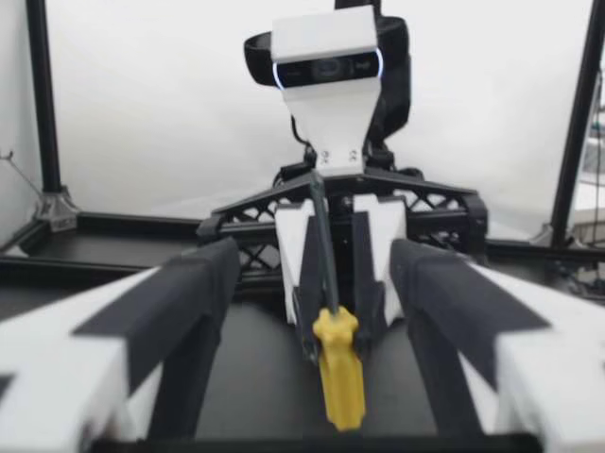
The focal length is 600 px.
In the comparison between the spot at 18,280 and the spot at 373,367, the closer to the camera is the spot at 373,367.
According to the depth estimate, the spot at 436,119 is 0.88 meters from the camera.
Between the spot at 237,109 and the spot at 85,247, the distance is 0.29 meters.
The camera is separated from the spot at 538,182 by 0.87 meters.
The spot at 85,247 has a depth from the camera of 0.81 meters.
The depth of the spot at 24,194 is 0.82 meters.
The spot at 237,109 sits 0.88 meters from the camera.
